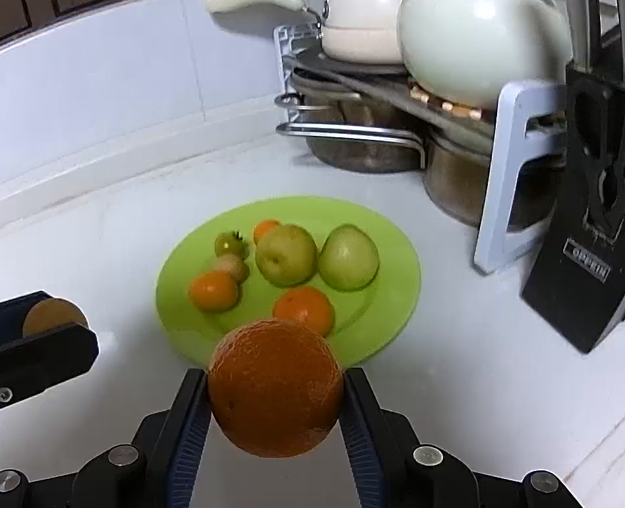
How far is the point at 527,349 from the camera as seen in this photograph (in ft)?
0.903

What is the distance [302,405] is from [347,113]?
40.3 centimetres

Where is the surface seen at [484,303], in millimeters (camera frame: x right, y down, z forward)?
(144, 40, 315)

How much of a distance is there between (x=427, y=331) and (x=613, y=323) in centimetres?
15.9

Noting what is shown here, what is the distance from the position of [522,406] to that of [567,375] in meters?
0.050

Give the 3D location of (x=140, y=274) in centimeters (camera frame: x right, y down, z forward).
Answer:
(-16.8, 2.0, 37.2)

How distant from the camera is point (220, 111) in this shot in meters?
0.570

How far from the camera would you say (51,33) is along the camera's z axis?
39.3 centimetres

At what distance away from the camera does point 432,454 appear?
76 mm

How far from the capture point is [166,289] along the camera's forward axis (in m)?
0.325

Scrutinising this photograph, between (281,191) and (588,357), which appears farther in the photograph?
(281,191)

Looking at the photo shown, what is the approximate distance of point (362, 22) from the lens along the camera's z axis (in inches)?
15.38

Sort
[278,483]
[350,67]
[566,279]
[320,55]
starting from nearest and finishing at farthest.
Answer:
[278,483] → [566,279] → [350,67] → [320,55]

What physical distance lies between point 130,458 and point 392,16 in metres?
0.443

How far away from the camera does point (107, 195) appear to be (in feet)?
1.671

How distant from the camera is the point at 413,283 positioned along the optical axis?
1.021ft

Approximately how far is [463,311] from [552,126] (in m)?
0.169

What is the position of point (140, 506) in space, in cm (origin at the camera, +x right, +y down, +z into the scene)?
(-3.2, 4.8, 6.2)

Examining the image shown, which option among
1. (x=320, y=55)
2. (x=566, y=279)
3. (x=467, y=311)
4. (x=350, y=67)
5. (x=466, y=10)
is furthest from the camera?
(x=320, y=55)

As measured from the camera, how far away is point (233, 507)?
0.657 feet

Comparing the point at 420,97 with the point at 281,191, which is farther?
the point at 281,191

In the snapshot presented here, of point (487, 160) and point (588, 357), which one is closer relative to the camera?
point (588, 357)

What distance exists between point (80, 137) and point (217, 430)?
46.2 cm
